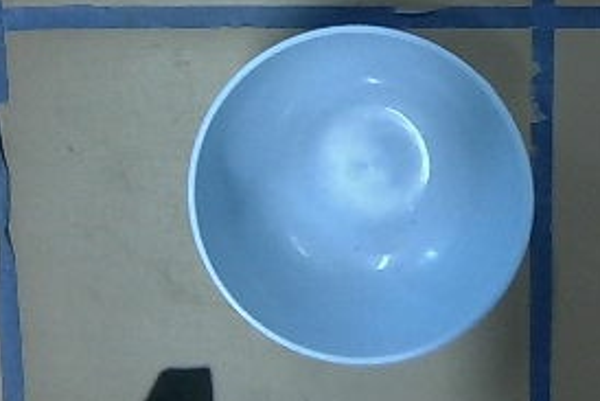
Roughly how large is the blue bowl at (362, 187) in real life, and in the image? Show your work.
Real size ≈ 13.7 cm
Opposite edges: (189, 195), (533, 195)
Size in pixels = 533 - 189 = 344 px
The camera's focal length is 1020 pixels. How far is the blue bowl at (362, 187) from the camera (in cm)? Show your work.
Distance = focal length * real size / size in pixels = 1020 * 13.7 / 344 = 40.6 cm
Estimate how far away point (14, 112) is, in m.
0.454
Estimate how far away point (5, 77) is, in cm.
45.2
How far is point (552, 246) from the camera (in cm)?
46.1
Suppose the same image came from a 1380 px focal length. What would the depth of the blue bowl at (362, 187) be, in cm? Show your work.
Distance = focal length * real size / size in pixels = 1380 * 13.7 / 344 = 55.0 cm
